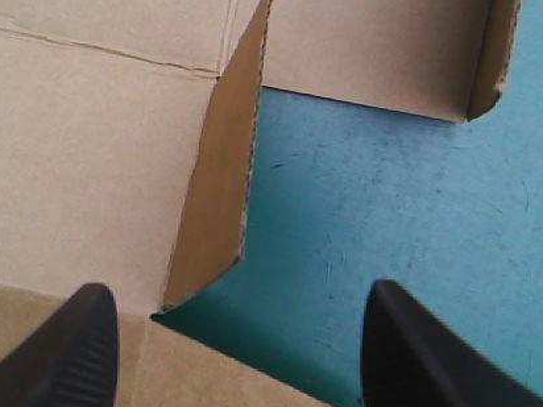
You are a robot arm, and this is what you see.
- the spot at pixel (508,189) range from camera: 27.7 centimetres
- range to the spot at pixel (262,124): 27.2 centimetres
- the spot at pixel (455,107) depth estimate: 27.3 centimetres
- direct distance the spot at pixel (514,331)–the spot at pixel (508,189): 5.8 centimetres
- viewer distance to the spot at pixel (339,406): 28.1 centimetres
